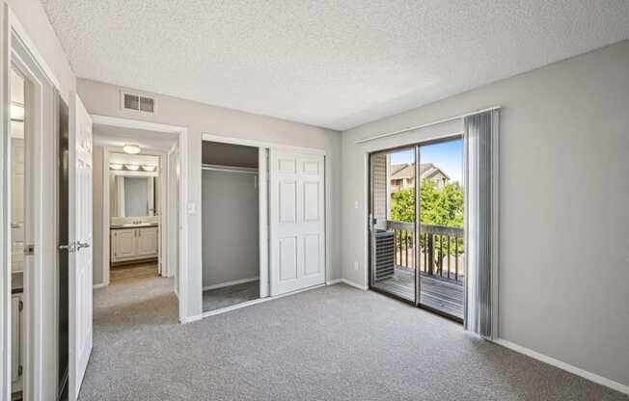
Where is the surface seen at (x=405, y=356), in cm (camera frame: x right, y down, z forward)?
(79, 136, 244)

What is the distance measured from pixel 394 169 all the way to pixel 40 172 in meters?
3.64

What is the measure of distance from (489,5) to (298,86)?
1.66m

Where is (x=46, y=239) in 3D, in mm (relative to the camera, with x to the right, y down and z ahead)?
(-1672, 244, 1749)

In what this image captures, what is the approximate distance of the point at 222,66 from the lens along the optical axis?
239cm

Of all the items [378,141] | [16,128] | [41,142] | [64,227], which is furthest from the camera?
[378,141]

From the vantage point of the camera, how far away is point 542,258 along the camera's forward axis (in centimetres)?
241

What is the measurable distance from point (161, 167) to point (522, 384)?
5864 mm

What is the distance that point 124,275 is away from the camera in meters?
5.04

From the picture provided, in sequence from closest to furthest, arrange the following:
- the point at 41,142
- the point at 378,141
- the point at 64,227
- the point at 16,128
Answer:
the point at 41,142 → the point at 64,227 → the point at 16,128 → the point at 378,141

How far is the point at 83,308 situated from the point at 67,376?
0.54 m

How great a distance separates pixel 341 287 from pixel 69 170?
11.6 ft

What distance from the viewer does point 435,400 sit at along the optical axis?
190cm

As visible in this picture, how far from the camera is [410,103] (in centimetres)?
331

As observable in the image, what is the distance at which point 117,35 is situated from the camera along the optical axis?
1.95 metres

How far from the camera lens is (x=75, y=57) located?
2244 mm

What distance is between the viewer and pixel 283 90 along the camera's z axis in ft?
9.52

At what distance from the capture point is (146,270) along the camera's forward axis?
5.38m

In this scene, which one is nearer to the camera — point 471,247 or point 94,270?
point 471,247

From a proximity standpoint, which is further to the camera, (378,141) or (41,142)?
(378,141)

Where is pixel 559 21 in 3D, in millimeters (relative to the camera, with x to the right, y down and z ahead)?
(1560, -1141, 1786)

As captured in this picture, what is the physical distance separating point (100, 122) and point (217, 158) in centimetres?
196
